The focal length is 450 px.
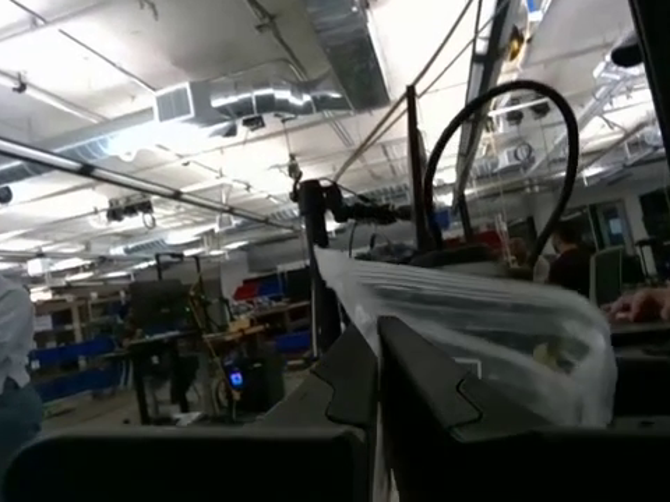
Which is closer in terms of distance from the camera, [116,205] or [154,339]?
[154,339]

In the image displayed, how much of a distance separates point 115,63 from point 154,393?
2831 millimetres

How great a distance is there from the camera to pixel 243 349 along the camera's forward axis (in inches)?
181.84

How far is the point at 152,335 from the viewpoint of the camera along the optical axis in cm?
405.0

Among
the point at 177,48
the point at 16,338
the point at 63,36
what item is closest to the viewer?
the point at 16,338

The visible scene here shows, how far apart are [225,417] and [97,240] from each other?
8.465ft

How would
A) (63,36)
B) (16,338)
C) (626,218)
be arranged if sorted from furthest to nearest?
(626,218) → (63,36) → (16,338)

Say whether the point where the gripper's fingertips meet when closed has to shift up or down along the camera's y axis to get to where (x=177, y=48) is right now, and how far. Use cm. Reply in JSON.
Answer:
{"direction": "up", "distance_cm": 144.1}

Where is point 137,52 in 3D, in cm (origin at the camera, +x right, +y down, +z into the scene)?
(-136.8, -137.7, 312.3)

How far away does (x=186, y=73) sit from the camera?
3.45m

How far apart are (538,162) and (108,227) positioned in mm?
4912

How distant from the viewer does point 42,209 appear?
4828mm

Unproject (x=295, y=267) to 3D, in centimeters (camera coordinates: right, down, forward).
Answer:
(-48.2, 19.6, 549.9)

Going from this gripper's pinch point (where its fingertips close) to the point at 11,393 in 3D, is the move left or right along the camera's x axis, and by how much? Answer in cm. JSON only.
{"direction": "left", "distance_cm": 132.9}

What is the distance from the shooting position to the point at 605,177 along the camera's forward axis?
499.0 cm

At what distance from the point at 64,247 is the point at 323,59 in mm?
3664

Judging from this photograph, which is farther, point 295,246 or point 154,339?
point 295,246

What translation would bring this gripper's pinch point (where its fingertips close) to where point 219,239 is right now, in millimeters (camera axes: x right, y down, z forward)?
(-1381, -160, 5281)

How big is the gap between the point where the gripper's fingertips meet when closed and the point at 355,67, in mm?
3462

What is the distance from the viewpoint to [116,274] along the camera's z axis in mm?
5156

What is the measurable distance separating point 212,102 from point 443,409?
370.1cm

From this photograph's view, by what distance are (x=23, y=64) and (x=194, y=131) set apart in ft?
3.86

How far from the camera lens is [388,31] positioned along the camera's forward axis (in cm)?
317.3

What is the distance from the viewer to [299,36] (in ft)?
10.59

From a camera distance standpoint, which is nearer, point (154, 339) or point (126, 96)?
point (126, 96)

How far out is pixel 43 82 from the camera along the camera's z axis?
3211mm

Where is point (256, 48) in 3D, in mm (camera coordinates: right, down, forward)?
(-571, -1471, 3277)
